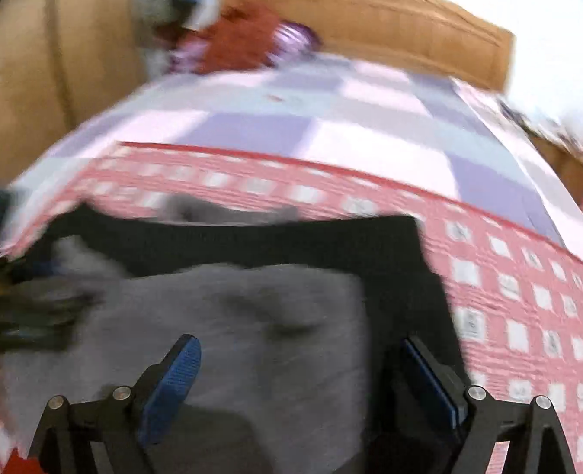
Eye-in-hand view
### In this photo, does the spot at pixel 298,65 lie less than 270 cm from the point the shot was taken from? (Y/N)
Y

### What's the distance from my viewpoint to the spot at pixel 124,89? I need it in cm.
152.7 cm

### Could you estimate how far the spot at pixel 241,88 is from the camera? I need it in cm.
83.1 cm

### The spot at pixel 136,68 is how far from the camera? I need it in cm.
155.0 cm

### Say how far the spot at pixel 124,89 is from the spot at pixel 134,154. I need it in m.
1.692 m

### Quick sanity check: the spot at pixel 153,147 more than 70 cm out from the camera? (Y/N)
N

